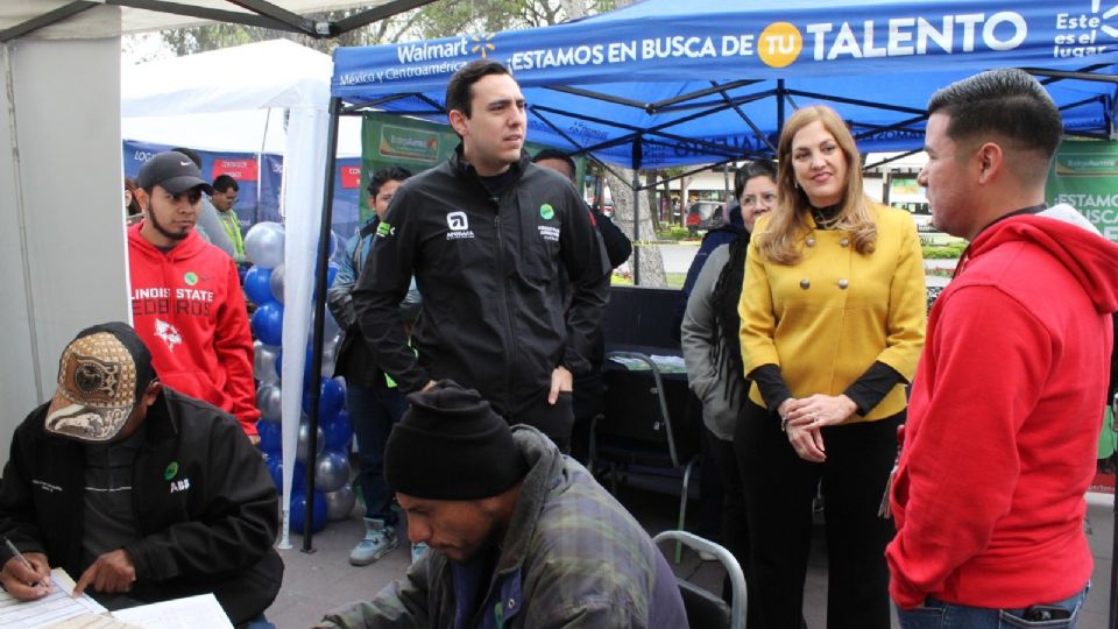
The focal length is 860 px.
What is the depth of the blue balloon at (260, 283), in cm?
494.5
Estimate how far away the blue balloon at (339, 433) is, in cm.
505.9
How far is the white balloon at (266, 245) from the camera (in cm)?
494.5
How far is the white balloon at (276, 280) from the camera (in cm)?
478.5
